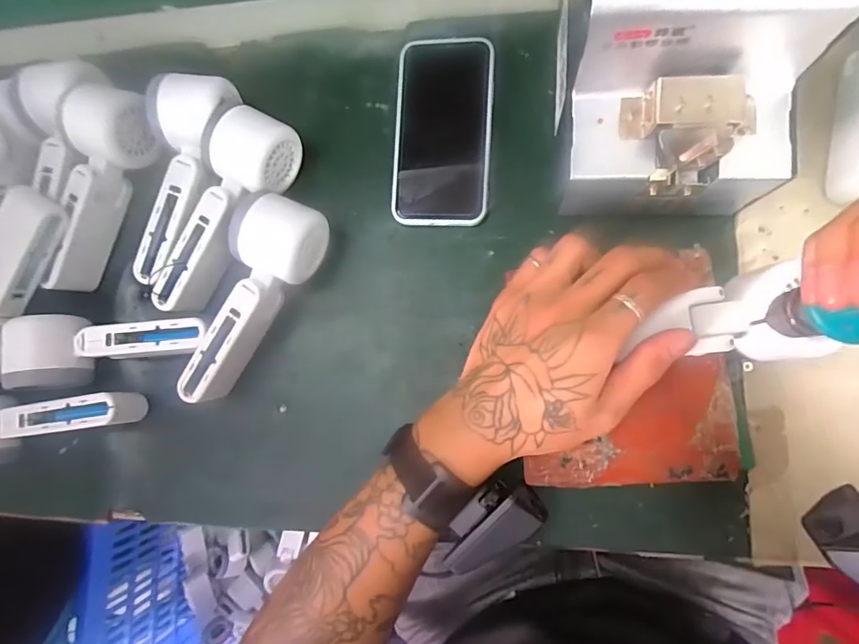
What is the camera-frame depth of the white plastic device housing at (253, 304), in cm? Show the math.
Edge pixels: (278, 194), (208, 401)
Actual size parallel to the image plane ≈ 16.5 cm
Size in pixels = √((278 − 208)² + (401 − 194)²) = 219 px
Focal length ≈ 490 px
Depth = focal length × actual size ÷ size in pixels = 490 × 16.5 ÷ 219 = 36.9 cm
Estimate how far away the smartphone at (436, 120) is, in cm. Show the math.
Edge pixels: (448, 38), (437, 226)
Actual size parallel to the image plane ≈ 14.6 cm
Size in pixels = √((448 − 437)² + (226 − 38)²) = 188 px
Depth = focal length × actual size ÷ size in pixels = 490 × 14.6 ÷ 188 = 38.1 cm
